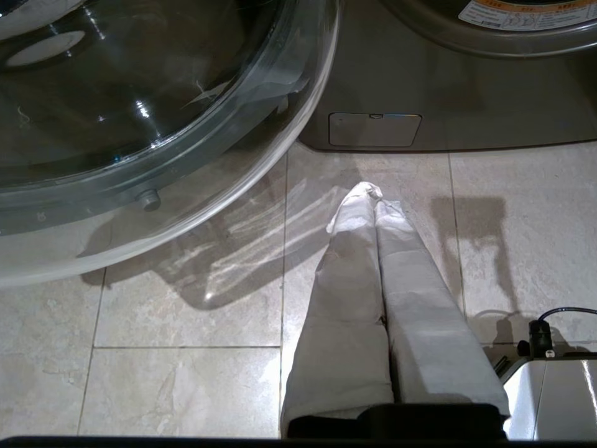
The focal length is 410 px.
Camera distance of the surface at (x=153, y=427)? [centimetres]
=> 70.0 centimetres
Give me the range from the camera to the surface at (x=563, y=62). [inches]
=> 22.1 inches
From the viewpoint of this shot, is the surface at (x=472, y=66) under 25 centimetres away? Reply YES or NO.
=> NO
